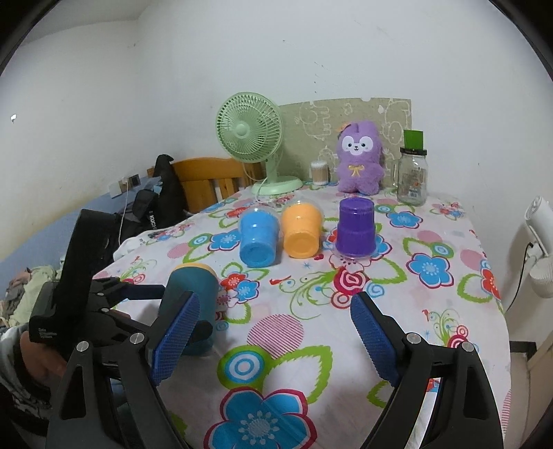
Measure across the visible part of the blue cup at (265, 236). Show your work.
True span ≈ 6.2 cm
Edges: (240, 236), (280, 236)
Span in pixels = 280 - 240 = 40 px
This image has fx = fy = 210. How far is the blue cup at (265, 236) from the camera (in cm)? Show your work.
Distance = focal length * true span / span in pixels = 210 * 6.2 / 40 = 32.5 cm
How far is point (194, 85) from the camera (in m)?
0.787
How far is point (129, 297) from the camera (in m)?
0.192
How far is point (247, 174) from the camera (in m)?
0.823
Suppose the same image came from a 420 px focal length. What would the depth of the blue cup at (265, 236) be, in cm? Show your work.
Distance = focal length * true span / span in pixels = 420 * 6.2 / 40 = 65.1 cm
